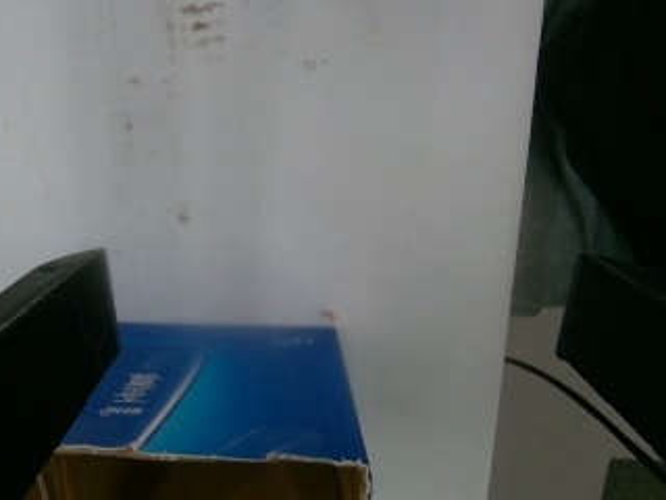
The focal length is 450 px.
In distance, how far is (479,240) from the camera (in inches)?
14.18

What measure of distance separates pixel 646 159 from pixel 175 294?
0.40m

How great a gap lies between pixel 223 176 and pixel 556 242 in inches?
12.72

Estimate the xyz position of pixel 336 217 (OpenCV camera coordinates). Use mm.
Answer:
(1, -24, 345)

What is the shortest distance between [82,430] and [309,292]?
0.618 feet

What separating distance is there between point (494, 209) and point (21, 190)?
1.173 ft

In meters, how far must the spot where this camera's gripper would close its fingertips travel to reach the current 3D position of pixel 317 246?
0.23

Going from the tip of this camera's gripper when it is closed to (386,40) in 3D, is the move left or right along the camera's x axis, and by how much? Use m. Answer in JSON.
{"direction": "right", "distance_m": 0.037}

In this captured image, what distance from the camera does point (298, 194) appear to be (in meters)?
0.34

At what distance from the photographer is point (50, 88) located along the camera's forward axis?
30.5 cm

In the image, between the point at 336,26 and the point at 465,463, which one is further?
the point at 465,463

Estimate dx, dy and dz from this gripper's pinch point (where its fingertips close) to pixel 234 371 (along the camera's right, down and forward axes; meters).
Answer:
(-0.062, 0.069, 0.166)

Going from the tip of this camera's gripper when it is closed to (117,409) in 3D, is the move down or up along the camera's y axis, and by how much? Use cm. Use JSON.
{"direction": "down", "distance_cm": 7.6}

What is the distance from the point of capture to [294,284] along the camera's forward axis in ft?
1.16

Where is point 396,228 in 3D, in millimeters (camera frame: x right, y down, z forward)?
(47, -17, 351)

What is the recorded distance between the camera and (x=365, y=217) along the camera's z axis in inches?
13.67

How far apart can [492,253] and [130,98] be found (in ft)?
0.97

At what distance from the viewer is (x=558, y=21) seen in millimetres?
421

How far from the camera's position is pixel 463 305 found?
0.37 metres

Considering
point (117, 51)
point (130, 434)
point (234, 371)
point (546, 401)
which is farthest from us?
point (546, 401)

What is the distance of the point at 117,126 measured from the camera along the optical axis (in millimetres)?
315

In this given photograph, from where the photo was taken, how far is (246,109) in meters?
0.32

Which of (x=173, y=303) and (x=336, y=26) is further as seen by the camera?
(x=173, y=303)

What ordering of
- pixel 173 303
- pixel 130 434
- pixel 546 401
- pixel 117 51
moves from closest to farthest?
pixel 130 434 → pixel 117 51 → pixel 173 303 → pixel 546 401

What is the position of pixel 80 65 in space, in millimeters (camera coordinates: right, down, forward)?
(-179, -131, 304)

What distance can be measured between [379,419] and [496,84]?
278mm

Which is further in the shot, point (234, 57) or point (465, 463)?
point (465, 463)
